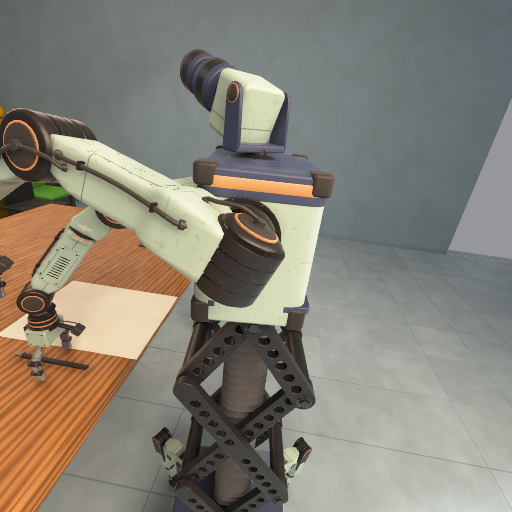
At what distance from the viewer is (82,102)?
403.3 centimetres

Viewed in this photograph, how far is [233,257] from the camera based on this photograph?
329 millimetres

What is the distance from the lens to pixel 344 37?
337.2cm

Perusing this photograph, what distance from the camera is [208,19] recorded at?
3.467m

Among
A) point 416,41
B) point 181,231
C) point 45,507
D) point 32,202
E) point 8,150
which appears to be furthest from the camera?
point 416,41

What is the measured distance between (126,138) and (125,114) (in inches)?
12.23

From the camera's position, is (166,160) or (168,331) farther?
(166,160)

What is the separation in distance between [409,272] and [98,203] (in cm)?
379.9

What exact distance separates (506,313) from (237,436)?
338.0 centimetres

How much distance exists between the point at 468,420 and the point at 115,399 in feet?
6.709

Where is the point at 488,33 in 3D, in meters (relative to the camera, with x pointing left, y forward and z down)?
(-2.547, 3.197, -2.438)

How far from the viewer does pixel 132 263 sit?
1411mm

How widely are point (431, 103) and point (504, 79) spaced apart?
77.0cm

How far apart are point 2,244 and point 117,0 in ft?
12.053

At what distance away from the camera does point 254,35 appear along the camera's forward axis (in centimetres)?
347.3

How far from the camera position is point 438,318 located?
2695mm

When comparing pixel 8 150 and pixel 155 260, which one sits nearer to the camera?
pixel 8 150

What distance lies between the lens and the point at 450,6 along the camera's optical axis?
314.7 cm

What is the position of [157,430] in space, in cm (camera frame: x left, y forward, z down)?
(49.8, 147.6, 88.3)

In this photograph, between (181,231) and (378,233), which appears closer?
(181,231)

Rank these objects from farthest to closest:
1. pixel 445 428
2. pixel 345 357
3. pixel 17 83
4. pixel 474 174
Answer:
pixel 17 83 > pixel 474 174 > pixel 345 357 > pixel 445 428

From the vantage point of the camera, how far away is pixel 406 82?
347.1cm

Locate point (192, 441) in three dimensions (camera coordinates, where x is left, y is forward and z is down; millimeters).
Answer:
(194, 891, 566)
